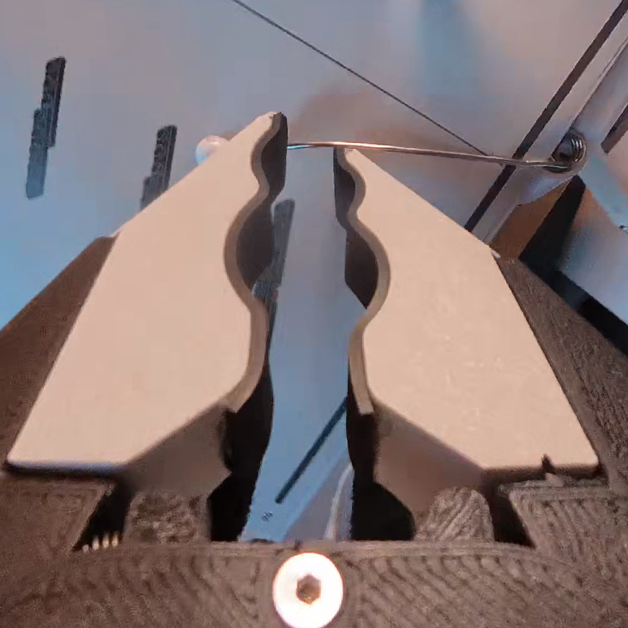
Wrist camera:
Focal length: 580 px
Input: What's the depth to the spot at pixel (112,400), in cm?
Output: approximately 7.4 cm
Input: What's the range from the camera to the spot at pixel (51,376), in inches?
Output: approximately 3.0 in
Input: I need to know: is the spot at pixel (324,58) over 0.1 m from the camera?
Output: yes
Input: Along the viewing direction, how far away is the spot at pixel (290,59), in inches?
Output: approximately 5.8 in
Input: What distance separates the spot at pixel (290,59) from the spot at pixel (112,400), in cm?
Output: approximately 11.0 cm
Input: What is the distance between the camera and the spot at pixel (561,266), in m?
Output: approximately 0.329 m
